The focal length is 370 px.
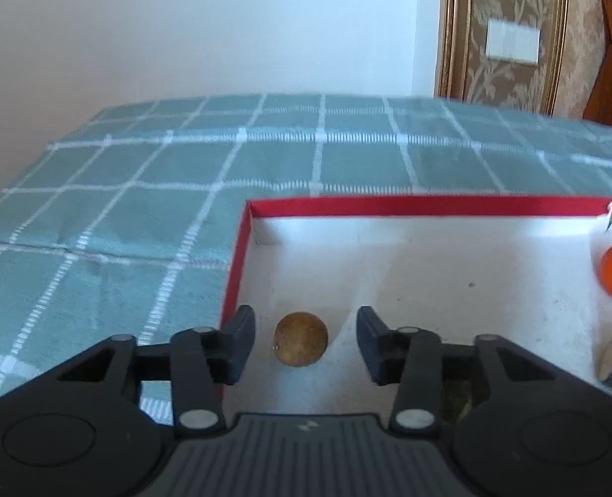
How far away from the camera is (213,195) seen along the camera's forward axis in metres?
0.302

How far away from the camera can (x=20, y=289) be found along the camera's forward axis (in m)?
0.209

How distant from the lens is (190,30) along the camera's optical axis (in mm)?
600

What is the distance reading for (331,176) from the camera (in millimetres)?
324

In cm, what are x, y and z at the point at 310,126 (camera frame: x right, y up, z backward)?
(0.5, 14.2, -41.6)

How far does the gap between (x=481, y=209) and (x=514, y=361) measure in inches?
6.96

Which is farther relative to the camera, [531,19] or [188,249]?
[531,19]

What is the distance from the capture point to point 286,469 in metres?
0.051

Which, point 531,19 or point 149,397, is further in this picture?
point 531,19

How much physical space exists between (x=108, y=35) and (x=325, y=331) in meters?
0.721

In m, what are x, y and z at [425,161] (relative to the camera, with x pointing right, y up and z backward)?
(0.121, 0.087, -0.352)

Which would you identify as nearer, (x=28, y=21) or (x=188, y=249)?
(x=188, y=249)

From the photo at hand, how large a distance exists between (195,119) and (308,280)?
0.334m

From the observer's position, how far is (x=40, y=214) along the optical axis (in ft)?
0.933

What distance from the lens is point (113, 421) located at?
56mm

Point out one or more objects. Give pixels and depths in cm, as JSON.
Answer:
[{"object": "small brown fruit", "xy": [301, 338], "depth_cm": 16.6}]

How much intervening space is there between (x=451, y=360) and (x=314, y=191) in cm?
23.0

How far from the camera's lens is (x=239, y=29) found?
61.9 cm
